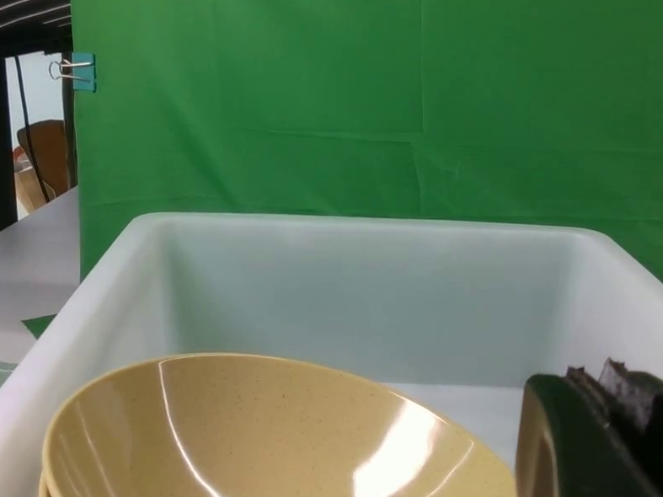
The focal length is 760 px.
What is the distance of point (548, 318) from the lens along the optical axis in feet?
2.209

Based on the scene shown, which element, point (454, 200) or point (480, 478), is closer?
point (480, 478)

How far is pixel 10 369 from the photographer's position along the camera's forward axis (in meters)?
0.711

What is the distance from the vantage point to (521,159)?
0.672 meters

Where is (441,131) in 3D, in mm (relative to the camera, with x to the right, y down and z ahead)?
(97, -102, 669)

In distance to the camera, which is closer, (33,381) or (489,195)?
(33,381)

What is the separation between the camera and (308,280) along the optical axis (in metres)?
0.670

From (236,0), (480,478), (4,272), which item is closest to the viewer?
(480,478)

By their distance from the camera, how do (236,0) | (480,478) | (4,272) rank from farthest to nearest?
(4,272) > (236,0) > (480,478)

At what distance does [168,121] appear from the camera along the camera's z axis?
68.8 cm

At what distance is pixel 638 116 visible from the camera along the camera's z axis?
2.133ft

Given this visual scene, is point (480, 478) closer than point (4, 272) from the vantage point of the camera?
Yes

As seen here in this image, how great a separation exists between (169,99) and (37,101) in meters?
1.204

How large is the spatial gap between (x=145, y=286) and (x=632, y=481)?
0.541 meters

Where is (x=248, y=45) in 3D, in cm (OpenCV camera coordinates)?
(-7.2, -17.7, 65.7)

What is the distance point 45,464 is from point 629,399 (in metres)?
0.282

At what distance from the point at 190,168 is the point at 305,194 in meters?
0.109

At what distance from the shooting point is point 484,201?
68.8cm

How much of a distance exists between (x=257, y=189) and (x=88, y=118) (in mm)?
169

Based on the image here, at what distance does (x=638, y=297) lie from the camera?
0.540 metres

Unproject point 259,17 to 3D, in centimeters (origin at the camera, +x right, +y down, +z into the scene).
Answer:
(-6.1, -19.8, 64.7)

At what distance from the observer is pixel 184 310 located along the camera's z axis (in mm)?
677

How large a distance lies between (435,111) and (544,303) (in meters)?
0.192
